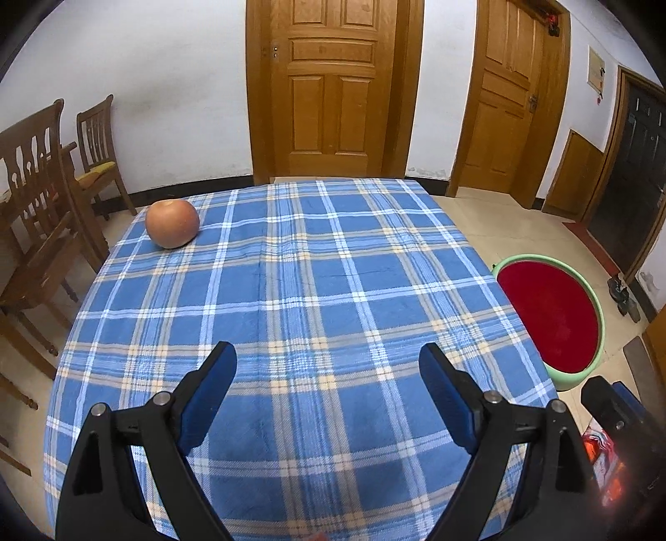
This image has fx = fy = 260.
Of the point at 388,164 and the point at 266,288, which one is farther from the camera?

the point at 388,164

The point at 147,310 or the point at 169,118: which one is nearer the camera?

the point at 147,310

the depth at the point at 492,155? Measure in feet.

5.4 feet

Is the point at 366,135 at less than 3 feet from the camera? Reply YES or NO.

NO

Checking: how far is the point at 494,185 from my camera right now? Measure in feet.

6.0 feet

